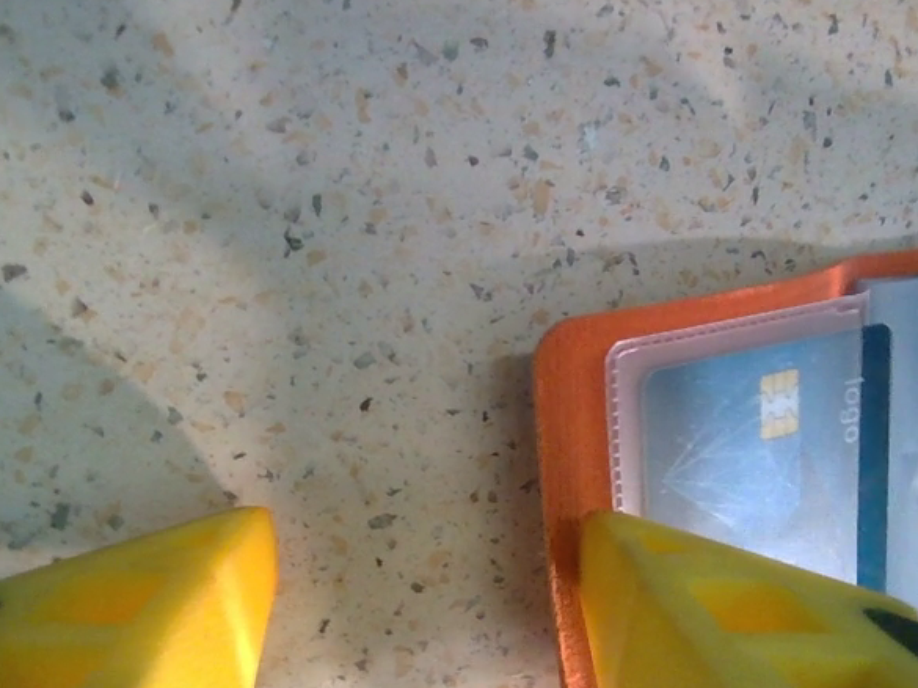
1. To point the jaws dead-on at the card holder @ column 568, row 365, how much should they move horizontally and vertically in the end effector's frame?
Just 0.9 inches right and 0.9 inches up.
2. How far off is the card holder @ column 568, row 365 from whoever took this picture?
Estimated at 3.7 inches.
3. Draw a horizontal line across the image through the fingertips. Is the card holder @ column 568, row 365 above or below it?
The card holder @ column 568, row 365 appears above the fingertips in the image.
